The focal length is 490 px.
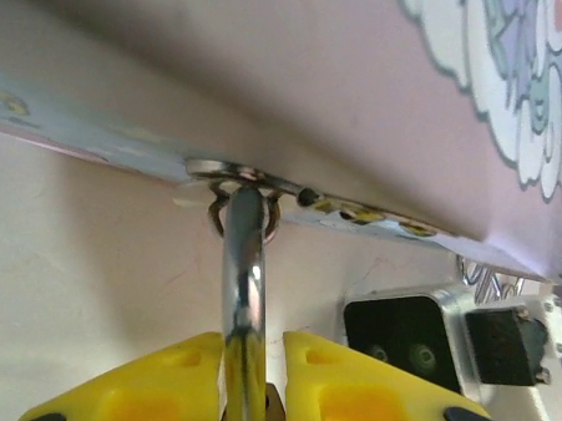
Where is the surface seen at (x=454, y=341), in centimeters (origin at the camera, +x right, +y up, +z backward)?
(5.4, -4.1, -16.1)

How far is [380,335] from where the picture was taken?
179 millimetres

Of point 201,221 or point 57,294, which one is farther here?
point 201,221

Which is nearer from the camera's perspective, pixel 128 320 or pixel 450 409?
pixel 450 409

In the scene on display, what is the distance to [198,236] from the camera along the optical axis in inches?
4.88

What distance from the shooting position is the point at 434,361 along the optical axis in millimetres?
165

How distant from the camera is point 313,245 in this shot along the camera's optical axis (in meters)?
0.169

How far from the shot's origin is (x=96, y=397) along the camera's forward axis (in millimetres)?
68

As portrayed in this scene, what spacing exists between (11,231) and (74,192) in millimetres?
14

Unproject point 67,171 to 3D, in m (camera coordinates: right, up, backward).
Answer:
(-0.041, 0.008, -0.092)

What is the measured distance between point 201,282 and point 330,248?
2.55 inches

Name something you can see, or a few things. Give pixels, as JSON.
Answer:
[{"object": "blue tin", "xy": [258, 40]}]

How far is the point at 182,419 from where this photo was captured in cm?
6.4

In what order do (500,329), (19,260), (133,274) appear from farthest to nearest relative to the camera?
(500,329), (133,274), (19,260)

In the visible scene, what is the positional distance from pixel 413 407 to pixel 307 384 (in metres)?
0.015

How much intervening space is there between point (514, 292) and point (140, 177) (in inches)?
15.47

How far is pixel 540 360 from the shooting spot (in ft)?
0.538

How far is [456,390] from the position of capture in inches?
6.30
